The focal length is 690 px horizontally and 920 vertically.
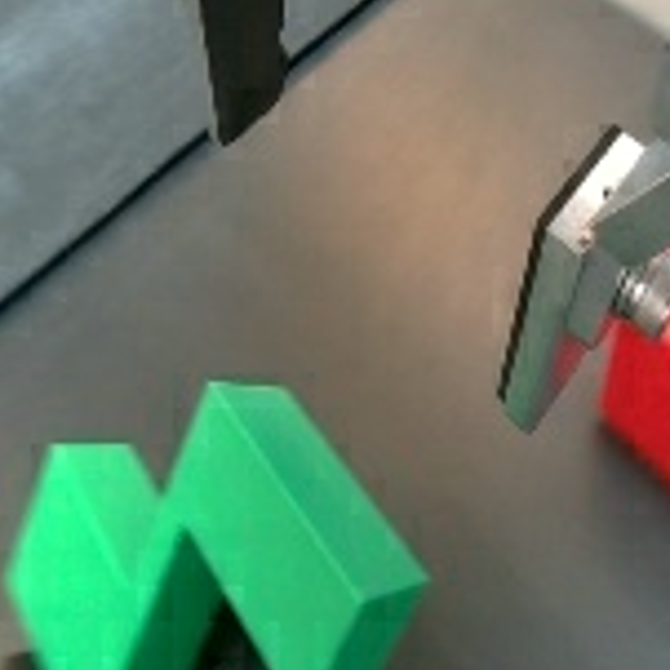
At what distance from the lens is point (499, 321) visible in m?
0.290

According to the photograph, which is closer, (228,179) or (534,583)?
(534,583)

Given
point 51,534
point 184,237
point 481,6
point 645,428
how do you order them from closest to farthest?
point 51,534 < point 645,428 < point 184,237 < point 481,6

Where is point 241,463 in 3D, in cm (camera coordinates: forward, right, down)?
(17.1, -2.3, 2.4)

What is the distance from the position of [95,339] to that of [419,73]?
19.4 cm

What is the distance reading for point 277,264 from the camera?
1.060ft

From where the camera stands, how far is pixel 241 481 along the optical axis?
0.560 feet

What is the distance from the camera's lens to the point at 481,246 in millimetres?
311

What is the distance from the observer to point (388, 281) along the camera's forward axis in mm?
309

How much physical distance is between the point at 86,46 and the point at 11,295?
0.324ft

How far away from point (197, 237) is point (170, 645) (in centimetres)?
17.1

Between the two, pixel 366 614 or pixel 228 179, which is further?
pixel 228 179

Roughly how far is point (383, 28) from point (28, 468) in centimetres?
25.3

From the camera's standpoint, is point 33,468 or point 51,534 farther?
point 33,468

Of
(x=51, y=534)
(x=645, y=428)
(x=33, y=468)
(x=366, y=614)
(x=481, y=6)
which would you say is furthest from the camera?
(x=481, y=6)

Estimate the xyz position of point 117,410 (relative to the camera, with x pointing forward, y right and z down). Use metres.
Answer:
(0.298, -0.094, 0.025)

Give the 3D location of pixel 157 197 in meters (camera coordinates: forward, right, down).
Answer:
(0.355, -0.090, -0.052)

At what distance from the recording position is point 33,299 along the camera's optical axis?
1.101 feet

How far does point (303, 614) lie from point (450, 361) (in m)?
0.145

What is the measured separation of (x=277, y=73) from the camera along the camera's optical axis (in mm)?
166

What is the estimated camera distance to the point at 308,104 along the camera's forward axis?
0.372 meters

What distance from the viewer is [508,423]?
0.268 m

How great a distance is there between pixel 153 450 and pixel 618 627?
0.603ft
